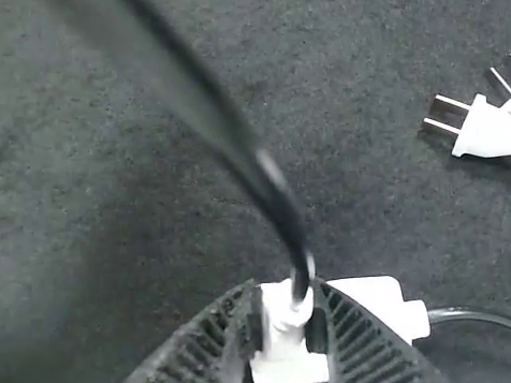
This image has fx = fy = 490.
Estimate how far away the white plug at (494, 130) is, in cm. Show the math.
Real span ≈ 2.0 cm
Edges: (492, 156), (496, 107)
Span in pixels = √((496 - 492)² + (156 - 107)²) = 49 px
Distance from the camera = focal length · real span / span in pixels = 490 · 2.0 / 49 = 20.0 cm
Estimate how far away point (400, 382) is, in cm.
9.3
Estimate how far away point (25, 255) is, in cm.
16.5
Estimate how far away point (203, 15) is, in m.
0.20
